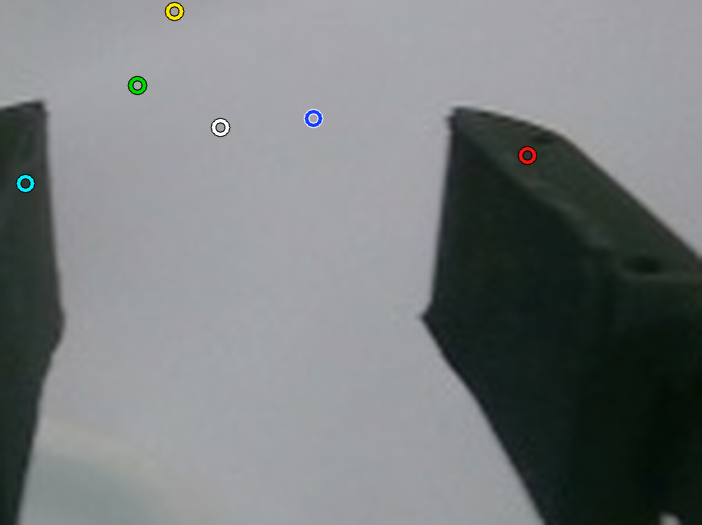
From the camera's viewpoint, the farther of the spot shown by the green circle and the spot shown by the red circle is the spot shown by the green circle.
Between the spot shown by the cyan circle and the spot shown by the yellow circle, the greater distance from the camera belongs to the spot shown by the yellow circle.
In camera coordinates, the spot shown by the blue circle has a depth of 301 mm.
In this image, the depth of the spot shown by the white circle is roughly 289 mm.
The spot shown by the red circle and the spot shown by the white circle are 196 mm apart.
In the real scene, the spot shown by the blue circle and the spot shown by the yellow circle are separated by 53 mm, point to point.
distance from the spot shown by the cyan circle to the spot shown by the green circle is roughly 197 mm
